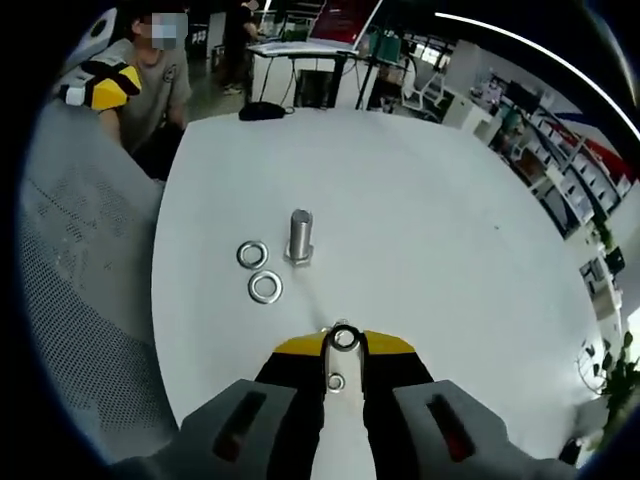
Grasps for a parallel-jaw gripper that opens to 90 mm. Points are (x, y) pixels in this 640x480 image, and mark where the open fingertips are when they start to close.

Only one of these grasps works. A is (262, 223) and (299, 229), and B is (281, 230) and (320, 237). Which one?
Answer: B

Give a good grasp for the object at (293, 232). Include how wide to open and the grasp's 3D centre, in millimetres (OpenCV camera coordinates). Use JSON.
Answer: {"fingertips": [[279, 237], [321, 242]], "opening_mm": 41, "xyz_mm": [-35, 0, 200]}

